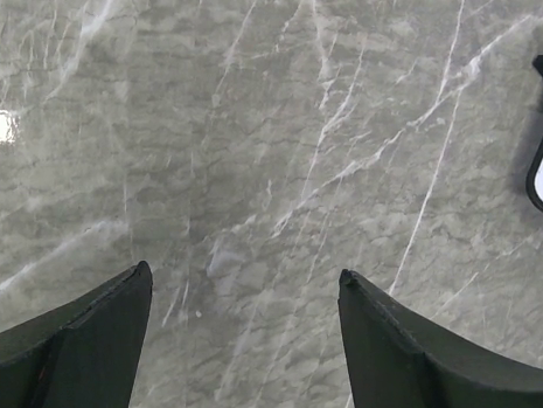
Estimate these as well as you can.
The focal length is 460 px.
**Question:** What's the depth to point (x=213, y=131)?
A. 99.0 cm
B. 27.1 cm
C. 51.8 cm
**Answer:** B

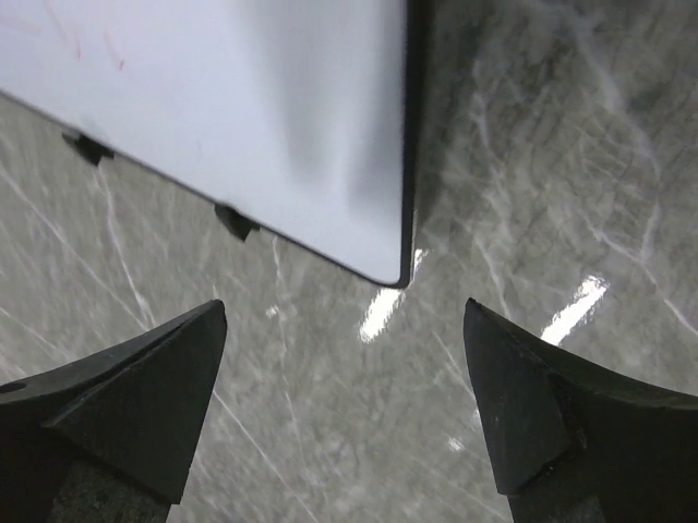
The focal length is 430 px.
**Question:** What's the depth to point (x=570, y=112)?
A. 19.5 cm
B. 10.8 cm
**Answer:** A

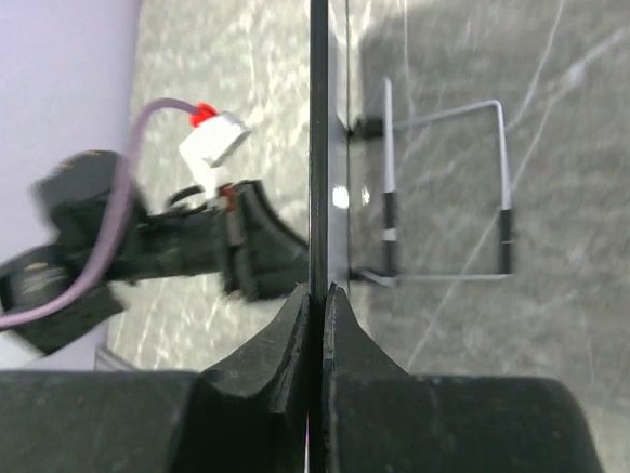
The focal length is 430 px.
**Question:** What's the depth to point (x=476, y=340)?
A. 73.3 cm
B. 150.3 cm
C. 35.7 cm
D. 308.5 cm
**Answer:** C

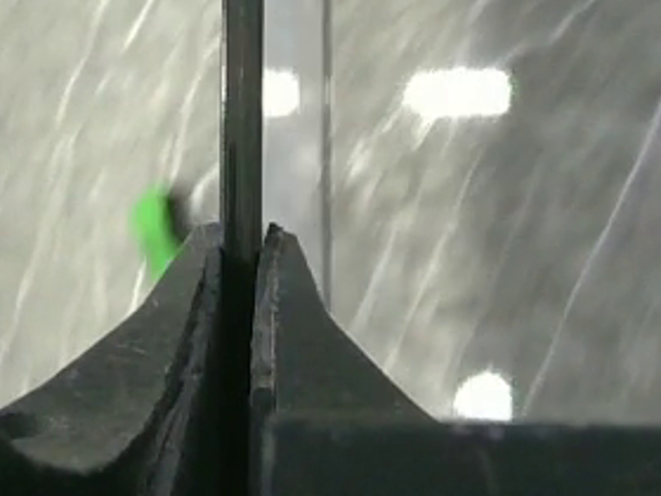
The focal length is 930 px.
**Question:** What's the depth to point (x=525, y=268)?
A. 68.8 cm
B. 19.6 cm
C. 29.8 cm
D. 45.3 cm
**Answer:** D

